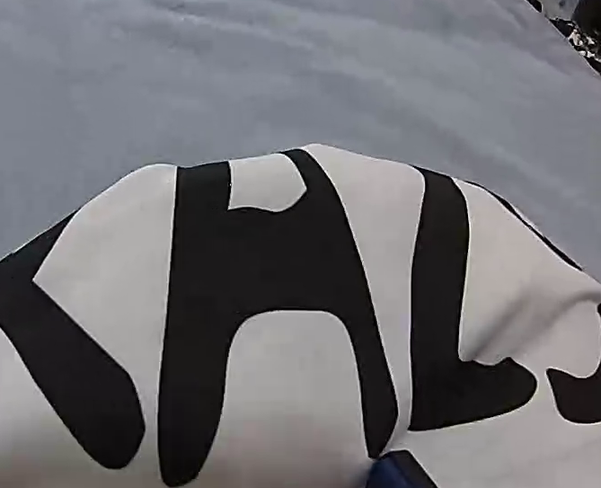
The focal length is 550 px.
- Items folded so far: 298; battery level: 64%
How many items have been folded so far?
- So far, 298 items have been folded.
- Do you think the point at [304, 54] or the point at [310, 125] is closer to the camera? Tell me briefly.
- It looks like the point at [310, 125] is nearer.
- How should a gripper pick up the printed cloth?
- Pinch a fold or edge of the fabric gently and lift it slowly so it doesn't snag or bunch up.
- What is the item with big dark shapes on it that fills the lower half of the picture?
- White fabric with black lettering
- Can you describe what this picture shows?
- A close-up of white fabric printed with large black letters, lying against a plain grey-blue cloth-like surface, with a small dark blue object at the bottom edge.
